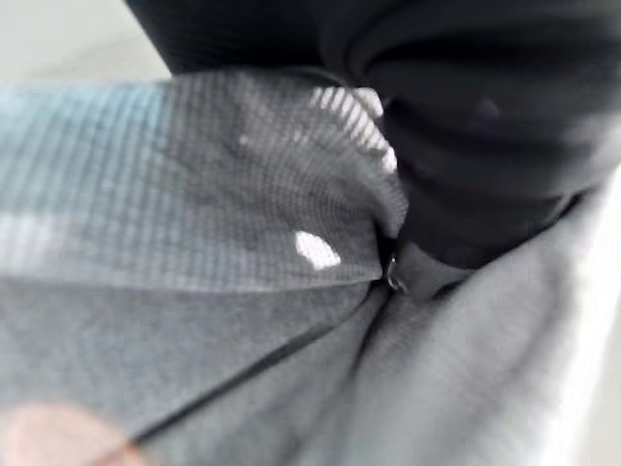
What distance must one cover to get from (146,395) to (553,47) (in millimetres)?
99

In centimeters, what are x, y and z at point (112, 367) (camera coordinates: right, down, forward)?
(-4.4, 2.5, 6.6)

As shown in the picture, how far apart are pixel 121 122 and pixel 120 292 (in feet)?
0.120

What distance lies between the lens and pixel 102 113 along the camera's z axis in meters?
0.064

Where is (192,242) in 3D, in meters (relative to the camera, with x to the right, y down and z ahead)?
(-0.029, -0.002, 0.072)

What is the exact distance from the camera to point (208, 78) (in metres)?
0.065

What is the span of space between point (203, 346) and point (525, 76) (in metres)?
0.083

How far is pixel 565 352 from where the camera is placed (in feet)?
0.254

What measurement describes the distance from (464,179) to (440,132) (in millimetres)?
11

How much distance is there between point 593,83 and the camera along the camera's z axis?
47mm

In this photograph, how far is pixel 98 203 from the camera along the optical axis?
2.52 inches

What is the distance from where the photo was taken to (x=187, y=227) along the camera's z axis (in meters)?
0.071

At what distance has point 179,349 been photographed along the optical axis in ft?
0.236

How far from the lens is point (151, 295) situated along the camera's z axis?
0.070m

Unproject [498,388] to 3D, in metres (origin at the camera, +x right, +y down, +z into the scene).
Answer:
(0.047, 0.036, 0.079)

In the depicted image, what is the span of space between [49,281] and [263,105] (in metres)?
0.057

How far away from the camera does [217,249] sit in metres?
0.074
